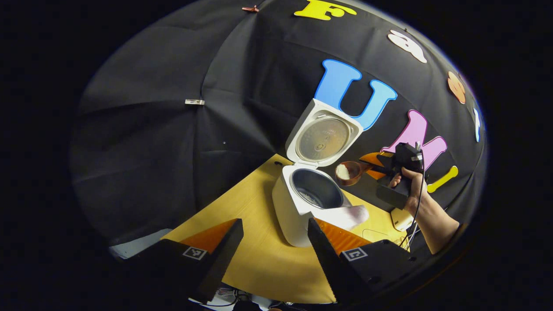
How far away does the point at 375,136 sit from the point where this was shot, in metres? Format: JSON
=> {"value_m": 0.505}
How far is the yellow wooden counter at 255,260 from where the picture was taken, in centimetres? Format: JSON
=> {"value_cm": 25.5}
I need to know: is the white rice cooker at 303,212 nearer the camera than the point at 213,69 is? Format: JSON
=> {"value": true}
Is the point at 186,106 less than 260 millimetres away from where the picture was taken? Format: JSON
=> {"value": false}
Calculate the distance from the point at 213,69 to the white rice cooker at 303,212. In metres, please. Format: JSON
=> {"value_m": 0.710}
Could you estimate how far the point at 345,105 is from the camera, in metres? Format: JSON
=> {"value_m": 0.497}
